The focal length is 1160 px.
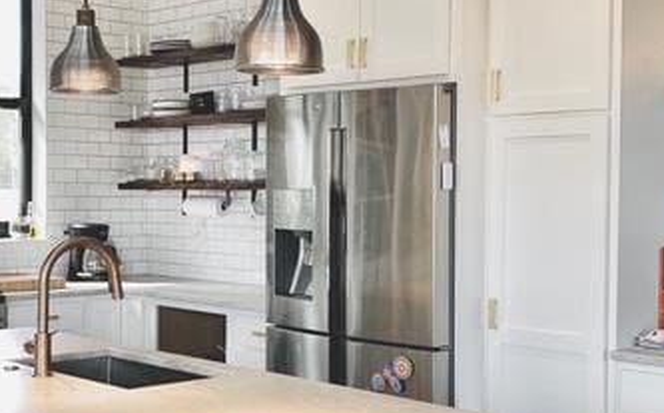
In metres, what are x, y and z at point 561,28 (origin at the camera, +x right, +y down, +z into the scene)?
(0.80, -0.62, 4.09)

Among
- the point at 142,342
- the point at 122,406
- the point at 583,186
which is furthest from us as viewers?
the point at 142,342

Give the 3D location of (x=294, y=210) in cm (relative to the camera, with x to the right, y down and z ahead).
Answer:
(-16, 2, 480)

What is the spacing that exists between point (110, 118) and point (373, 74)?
2.66m

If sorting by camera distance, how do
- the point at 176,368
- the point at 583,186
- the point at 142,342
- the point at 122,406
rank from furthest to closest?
the point at 142,342, the point at 583,186, the point at 176,368, the point at 122,406

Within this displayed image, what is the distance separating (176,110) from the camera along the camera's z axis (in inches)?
247

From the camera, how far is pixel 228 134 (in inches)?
250

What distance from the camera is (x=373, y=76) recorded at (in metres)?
4.57

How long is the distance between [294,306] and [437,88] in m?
1.13

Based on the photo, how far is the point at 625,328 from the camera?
3981 mm

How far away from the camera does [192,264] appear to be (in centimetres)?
659

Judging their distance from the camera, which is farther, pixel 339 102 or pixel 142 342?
pixel 142 342

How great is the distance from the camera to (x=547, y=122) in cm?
414

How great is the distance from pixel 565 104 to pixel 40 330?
1.97 m

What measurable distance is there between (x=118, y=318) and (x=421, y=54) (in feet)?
7.93

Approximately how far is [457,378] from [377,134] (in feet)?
3.19

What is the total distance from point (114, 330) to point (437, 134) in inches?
96.6

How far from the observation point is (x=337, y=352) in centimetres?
460

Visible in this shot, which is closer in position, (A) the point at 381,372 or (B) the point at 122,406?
(B) the point at 122,406

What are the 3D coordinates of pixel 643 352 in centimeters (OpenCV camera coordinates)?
(104, 49, 388)

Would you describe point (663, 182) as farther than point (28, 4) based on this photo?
No

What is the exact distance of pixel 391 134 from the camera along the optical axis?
4.41 metres

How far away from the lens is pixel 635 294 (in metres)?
4.02
